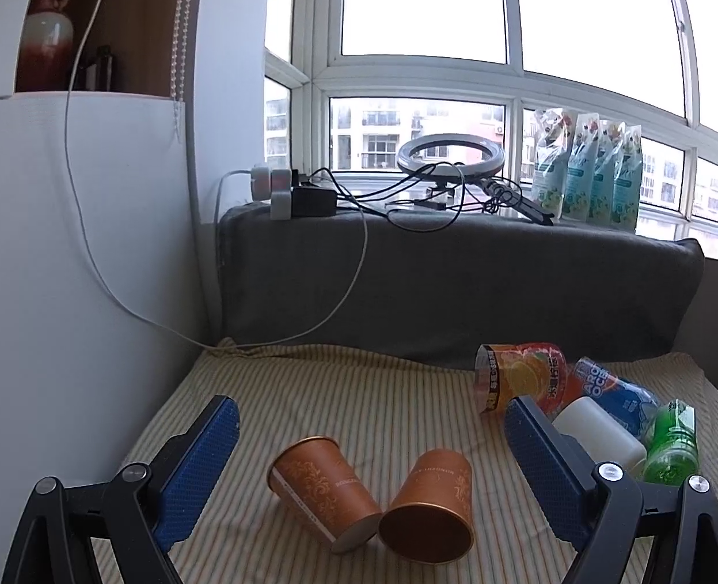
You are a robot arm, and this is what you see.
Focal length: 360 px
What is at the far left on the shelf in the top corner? a red and white vase
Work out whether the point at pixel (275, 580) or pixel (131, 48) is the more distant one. pixel (131, 48)
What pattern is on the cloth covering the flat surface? thin stripes
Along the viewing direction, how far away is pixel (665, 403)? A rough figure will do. 35 centimetres
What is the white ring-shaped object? a ring light
